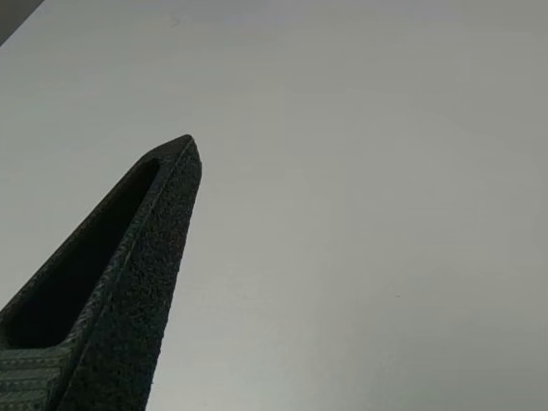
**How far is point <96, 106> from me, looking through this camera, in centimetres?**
39.8 cm

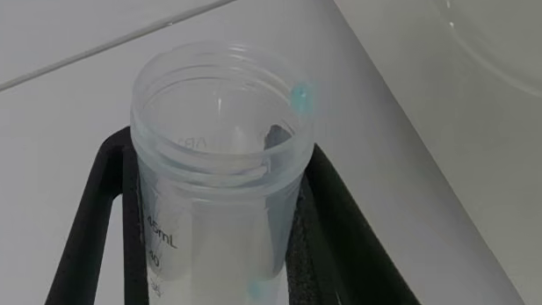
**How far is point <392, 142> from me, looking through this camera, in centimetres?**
39.4 cm

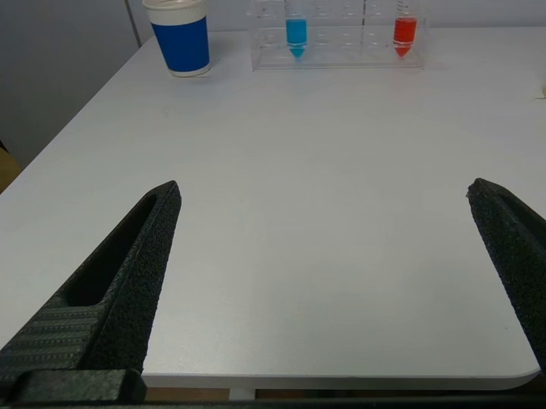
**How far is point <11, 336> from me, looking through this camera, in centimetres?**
25.2 cm

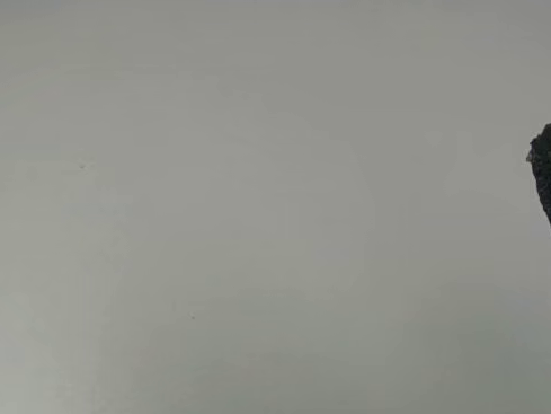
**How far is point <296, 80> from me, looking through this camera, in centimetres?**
37.0 cm

